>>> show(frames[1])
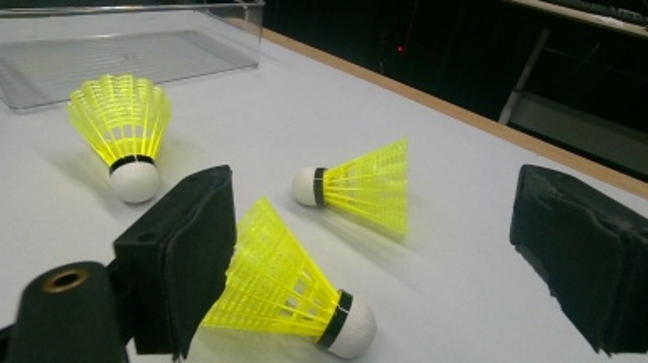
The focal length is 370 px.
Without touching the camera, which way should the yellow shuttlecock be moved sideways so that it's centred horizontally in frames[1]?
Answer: Right
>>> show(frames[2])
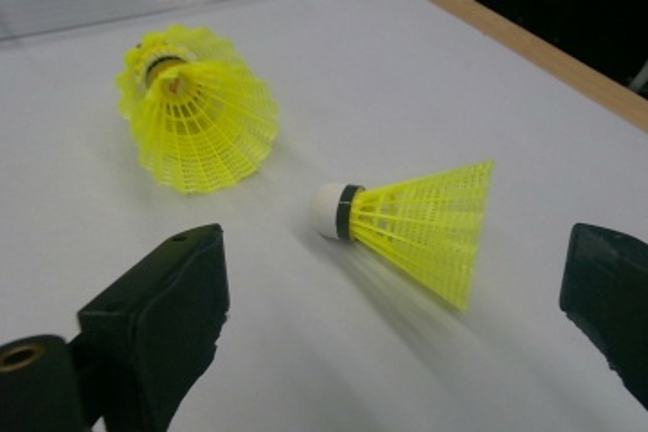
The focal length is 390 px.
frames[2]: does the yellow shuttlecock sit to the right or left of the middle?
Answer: Left
